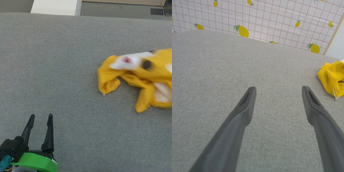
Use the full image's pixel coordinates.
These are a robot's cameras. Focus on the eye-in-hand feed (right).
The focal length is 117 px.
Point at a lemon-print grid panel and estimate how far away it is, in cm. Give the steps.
Pixel: (265, 18)
Edges: (172, 27), (338, 27)
Apparent size = 338 − 172 = 166 px
Physical size ≈ 126.0 cm
Depth = focal length × physical size ÷ apparent size = 117 × 126.0 ÷ 166 = 88.8 cm
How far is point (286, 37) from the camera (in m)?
0.896
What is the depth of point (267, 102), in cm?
20.3
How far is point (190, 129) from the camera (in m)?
0.152
